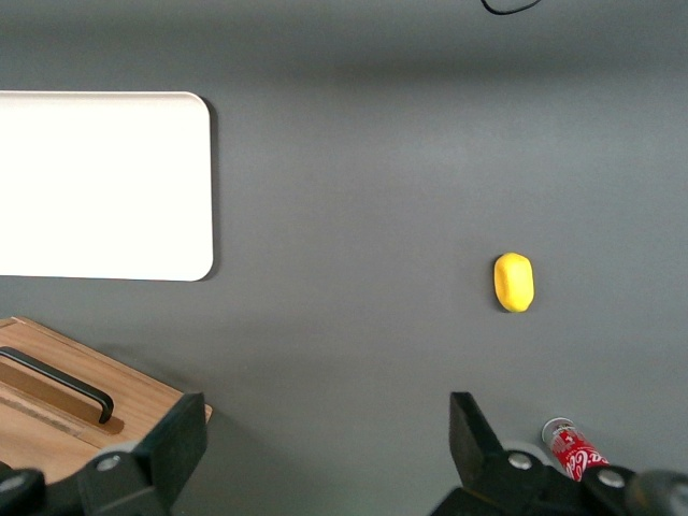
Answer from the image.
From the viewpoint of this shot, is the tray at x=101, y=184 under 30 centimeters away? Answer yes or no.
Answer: no
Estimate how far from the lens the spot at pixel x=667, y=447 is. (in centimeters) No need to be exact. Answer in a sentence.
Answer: The z-distance from the camera to the spot at pixel x=667, y=447 is 62 centimeters.
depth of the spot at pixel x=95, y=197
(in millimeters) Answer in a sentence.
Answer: The distance from the camera to the spot at pixel x=95, y=197 is 597 millimeters.
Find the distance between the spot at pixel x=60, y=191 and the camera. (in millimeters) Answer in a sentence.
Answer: In this image, the depth of the spot at pixel x=60, y=191 is roughly 597 millimeters.
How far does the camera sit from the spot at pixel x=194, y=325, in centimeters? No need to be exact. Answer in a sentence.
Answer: The spot at pixel x=194, y=325 has a depth from the camera of 62 centimeters.
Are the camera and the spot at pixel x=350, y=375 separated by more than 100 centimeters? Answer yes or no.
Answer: no
